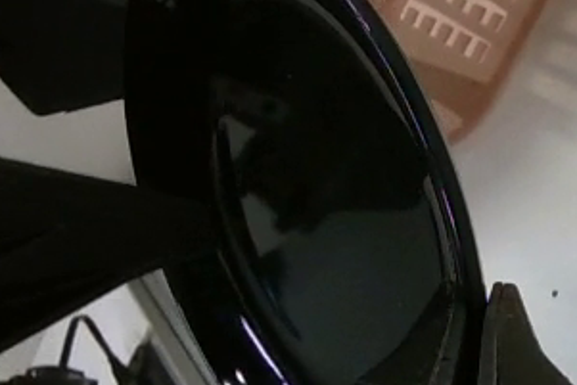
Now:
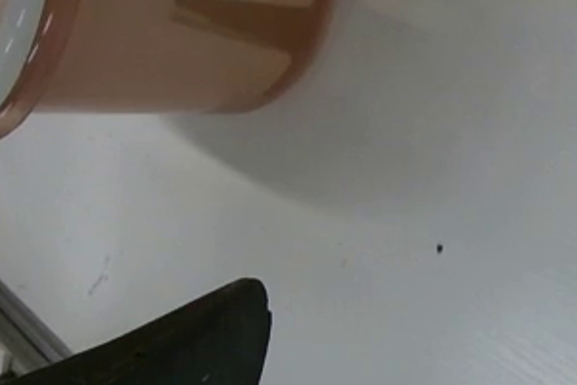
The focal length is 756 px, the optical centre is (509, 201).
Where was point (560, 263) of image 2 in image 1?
out of view
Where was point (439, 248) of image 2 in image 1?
[555, 293]
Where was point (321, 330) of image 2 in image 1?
hidden
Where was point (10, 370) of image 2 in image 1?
[149, 341]
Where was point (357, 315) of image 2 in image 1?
hidden
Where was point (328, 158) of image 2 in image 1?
[474, 205]
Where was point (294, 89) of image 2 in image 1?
[457, 146]
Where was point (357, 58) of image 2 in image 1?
[516, 130]
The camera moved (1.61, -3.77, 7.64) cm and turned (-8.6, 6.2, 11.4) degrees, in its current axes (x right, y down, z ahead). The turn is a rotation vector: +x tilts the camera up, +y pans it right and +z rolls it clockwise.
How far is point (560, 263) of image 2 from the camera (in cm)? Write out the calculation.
Same point in image 1: out of view, so can't triangulate
Estimated depth ≈ 33.5 cm
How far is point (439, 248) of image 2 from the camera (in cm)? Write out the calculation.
Same point in image 1: (555, 293)
Lens distortion: small
Corrected for the turn = (555, 293) rotated by (8.6, -6.2, -11.4) degrees = (479, 177)
Shift in y = 177 - 248 = -71 px
Pixels from centre = 177 - 201 = -24 px
Depth = (focal length × move down - pixels from centre × move ahead) / shift = (756 × (-3.77) - (-24) × 7.64) / (-71) = (-2850.12 - (-183.36)) / (-71) = -2666.76 / (-71) = 37.6 cm
